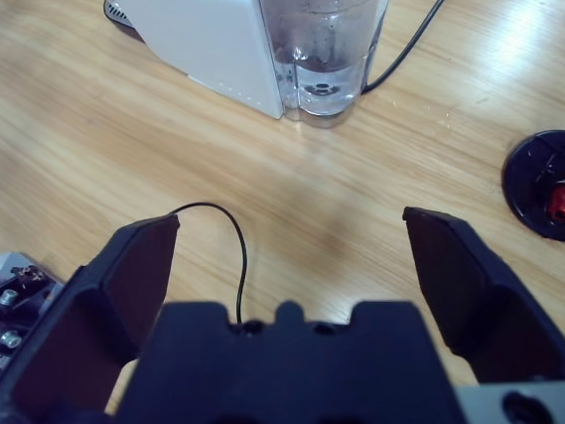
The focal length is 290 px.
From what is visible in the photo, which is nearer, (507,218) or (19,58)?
(507,218)

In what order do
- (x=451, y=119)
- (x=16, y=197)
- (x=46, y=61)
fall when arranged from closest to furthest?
(x=451, y=119) → (x=16, y=197) → (x=46, y=61)

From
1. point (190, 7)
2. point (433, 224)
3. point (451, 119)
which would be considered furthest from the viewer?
point (451, 119)

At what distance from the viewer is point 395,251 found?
28.5 cm

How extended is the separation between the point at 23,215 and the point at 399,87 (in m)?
0.451

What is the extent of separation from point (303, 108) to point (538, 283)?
10.94 inches

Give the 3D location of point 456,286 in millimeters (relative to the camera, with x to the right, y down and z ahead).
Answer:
(52, 22, 86)

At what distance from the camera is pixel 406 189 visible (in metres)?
0.298

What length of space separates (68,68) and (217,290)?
345 mm

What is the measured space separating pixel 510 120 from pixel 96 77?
18.62 inches

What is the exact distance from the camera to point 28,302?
294mm

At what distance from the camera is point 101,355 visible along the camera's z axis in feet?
0.256

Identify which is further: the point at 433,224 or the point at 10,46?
the point at 10,46

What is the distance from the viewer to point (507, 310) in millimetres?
71

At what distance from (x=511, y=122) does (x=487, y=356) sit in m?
0.314

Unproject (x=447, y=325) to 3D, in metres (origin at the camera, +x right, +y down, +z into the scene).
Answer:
(0.052, 0.036, 0.090)

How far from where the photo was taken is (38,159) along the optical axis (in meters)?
0.360

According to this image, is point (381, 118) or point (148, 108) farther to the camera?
point (148, 108)

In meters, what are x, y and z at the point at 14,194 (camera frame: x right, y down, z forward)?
(-0.320, -0.021, 0.354)

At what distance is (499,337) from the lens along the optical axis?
0.240 ft

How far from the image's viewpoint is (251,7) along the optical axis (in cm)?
20.0

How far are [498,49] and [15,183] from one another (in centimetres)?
57.3

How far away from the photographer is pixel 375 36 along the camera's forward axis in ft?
0.792
